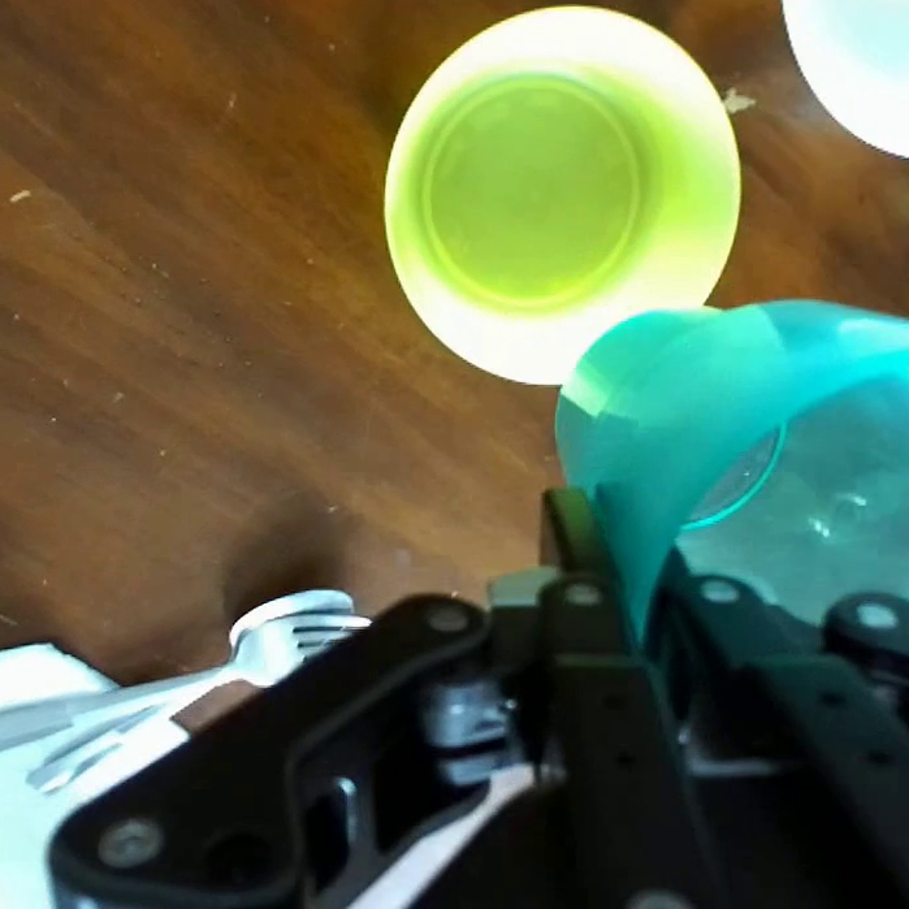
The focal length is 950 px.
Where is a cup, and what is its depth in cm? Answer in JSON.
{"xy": [561, 172], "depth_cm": 35.3}
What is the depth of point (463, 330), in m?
0.336
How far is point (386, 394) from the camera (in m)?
0.373
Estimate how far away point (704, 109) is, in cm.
31.5
